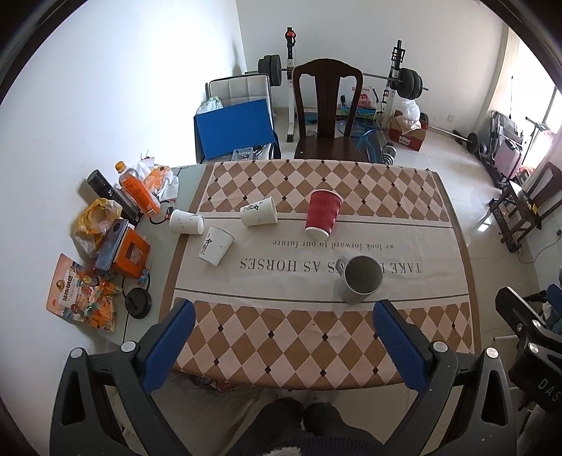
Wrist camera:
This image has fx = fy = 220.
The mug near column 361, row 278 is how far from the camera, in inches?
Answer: 18.0 inches
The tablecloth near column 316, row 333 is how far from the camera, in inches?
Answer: 17.5 inches
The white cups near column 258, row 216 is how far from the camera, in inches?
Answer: 21.7 inches
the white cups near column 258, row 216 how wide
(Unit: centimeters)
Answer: 6.2 centimeters
